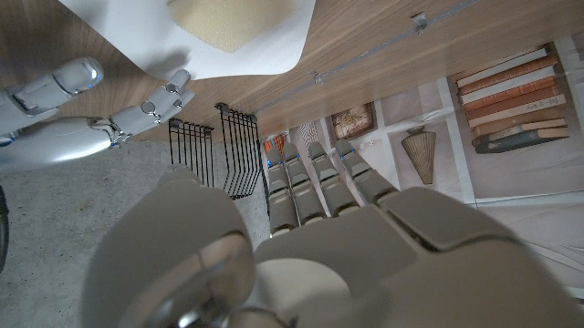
<question>Please tell me the depth of point (446, 146) as seen from the camera. Reply in plain English.</question>
<answer>About 18.6 inches from the camera.</answer>
<question>From where this photo was taken, how far away is point (525, 126)? Reply in plain English.</question>
<answer>I'd say 15.2 inches.</answer>
<question>From point (525, 126), how far is point (367, 237)? Reply in plain English.</question>
<answer>21.5 inches or so.</answer>
<question>Report the depth value at point (178, 89). Reply in plain English.</question>
<answer>I'd say 9.4 inches.</answer>
